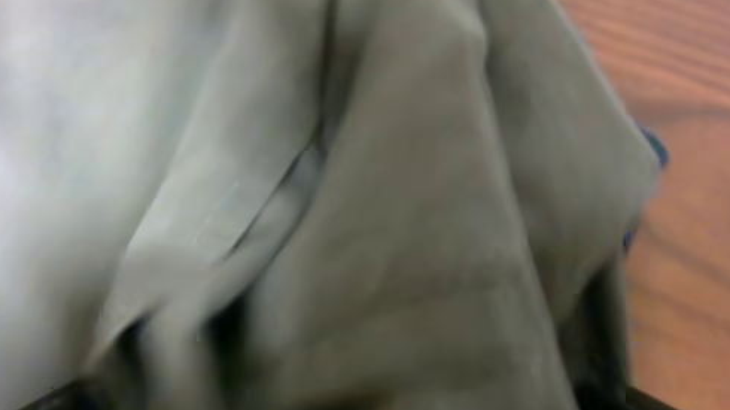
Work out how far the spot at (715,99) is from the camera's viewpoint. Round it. 8 inches
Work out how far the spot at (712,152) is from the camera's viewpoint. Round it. 8 inches
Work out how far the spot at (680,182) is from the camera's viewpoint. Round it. 7 inches
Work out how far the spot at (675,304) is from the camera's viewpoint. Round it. 7 inches
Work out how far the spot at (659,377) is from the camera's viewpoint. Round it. 6 inches
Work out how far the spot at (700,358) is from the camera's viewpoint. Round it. 7 inches
